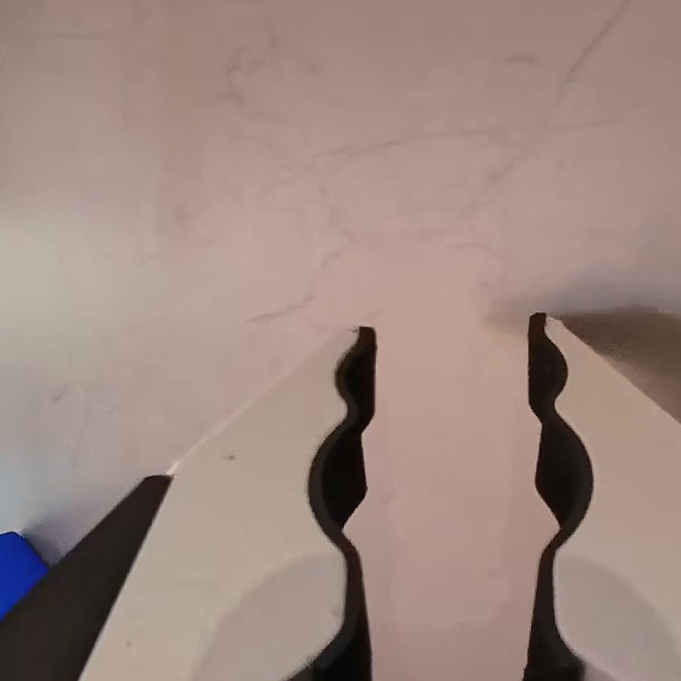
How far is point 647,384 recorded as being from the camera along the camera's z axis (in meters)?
0.133

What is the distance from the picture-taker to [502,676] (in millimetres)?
172

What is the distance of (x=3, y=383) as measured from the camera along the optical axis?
392 mm

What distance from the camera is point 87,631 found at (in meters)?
0.075

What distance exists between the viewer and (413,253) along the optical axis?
175 millimetres

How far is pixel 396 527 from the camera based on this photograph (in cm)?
19.4
